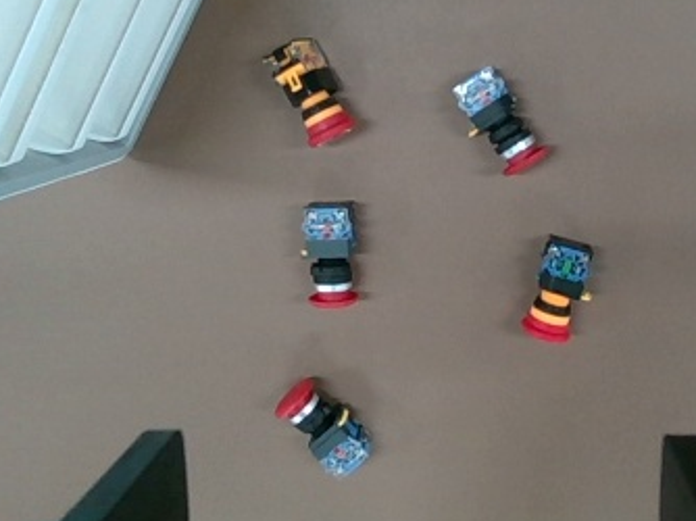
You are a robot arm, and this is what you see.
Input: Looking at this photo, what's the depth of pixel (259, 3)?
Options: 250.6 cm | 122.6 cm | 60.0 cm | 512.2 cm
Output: 60.0 cm
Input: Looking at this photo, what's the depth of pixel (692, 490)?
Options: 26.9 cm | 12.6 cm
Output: 12.6 cm
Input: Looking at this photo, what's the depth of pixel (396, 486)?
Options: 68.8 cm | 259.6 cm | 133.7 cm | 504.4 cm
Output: 68.8 cm
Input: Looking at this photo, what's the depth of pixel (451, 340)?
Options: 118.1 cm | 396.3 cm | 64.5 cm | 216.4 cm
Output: 64.5 cm
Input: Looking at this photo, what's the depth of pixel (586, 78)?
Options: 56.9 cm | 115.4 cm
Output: 56.9 cm
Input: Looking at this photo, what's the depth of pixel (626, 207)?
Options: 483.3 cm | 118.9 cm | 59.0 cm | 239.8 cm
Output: 59.0 cm
